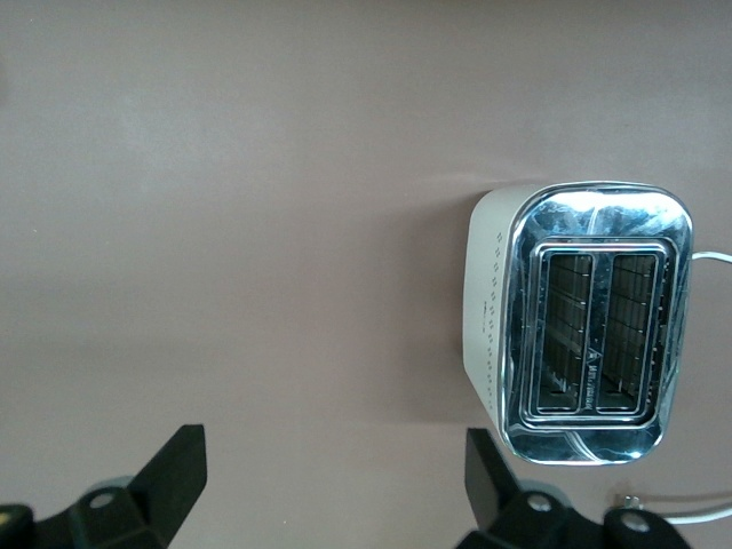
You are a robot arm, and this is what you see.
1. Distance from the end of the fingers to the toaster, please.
294 millimeters from the fingertips.
